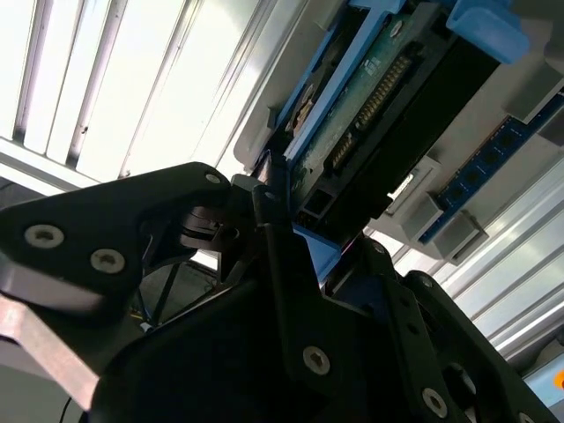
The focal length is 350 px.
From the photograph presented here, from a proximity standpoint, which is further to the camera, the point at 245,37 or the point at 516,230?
the point at 516,230

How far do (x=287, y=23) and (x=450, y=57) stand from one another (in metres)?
0.154

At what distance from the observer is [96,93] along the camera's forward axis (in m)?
0.247

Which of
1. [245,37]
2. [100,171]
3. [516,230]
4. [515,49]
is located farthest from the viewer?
[516,230]

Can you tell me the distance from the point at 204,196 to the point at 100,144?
0.208 metres

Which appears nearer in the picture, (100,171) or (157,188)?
(157,188)

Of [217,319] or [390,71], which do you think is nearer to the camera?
[217,319]

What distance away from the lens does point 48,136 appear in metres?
0.264

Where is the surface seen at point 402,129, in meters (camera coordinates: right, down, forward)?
(0.037, -0.024, 0.105)

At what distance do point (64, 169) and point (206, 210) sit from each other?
0.757 feet

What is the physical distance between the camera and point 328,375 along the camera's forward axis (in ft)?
0.206

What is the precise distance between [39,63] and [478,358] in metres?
0.297

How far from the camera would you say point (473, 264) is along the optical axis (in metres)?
0.323

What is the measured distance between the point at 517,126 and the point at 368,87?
178 millimetres

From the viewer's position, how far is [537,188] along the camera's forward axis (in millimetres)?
279

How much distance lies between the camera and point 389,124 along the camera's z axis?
0.347 ft

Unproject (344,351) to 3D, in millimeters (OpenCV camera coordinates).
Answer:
(14, 31, 77)

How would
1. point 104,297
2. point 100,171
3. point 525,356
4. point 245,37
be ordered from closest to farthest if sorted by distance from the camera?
point 104,297 → point 245,37 → point 100,171 → point 525,356

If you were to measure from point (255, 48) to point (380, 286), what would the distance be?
18.8 centimetres

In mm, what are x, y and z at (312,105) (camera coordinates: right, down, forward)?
(15, -50, 168)

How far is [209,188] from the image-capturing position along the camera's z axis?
104mm

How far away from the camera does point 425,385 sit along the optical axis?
2.76 inches

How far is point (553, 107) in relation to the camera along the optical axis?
213 millimetres
